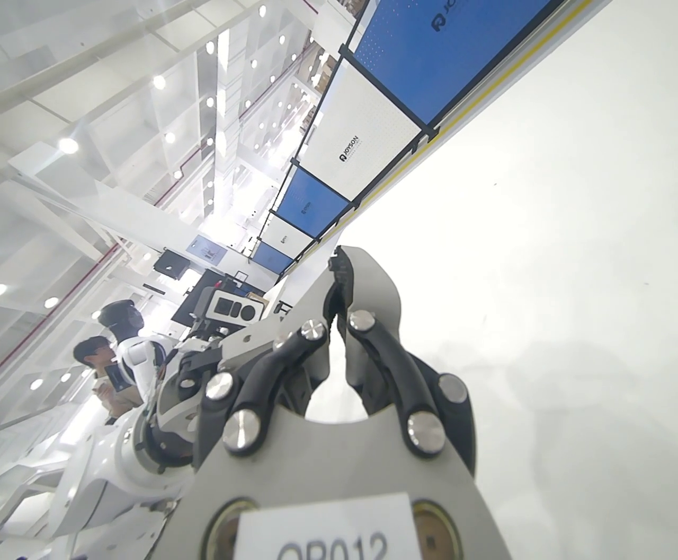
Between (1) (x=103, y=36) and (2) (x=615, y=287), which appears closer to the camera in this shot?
(2) (x=615, y=287)

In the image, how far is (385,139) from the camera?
8.371 ft

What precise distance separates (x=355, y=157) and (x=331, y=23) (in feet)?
22.075

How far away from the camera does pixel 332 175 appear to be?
3.182 metres

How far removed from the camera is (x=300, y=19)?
264.38 inches

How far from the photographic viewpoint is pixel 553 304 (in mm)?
175

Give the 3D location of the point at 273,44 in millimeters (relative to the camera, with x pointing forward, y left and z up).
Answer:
(6494, 1929, 6077)

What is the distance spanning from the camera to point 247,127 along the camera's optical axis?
636.2 cm

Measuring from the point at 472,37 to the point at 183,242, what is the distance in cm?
591.7

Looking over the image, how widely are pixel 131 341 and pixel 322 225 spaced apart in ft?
10.399

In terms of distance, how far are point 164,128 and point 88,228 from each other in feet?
9.336

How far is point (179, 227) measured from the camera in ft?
17.497

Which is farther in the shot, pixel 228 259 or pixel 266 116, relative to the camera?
pixel 266 116

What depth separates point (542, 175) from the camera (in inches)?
9.64

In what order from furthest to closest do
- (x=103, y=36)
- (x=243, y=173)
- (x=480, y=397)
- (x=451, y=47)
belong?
(x=243, y=173) → (x=103, y=36) → (x=451, y=47) → (x=480, y=397)

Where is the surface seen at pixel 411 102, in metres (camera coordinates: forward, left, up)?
(2.182, -0.629, 1.501)

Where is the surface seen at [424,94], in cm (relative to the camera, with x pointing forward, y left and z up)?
(209.8, -71.6, 151.7)

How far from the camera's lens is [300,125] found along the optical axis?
6.859m

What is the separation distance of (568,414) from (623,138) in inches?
8.71

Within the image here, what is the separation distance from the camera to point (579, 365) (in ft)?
0.477

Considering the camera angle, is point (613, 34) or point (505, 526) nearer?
point (505, 526)

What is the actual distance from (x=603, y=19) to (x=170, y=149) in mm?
7731

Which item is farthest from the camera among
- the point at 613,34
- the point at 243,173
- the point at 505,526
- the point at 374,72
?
the point at 243,173
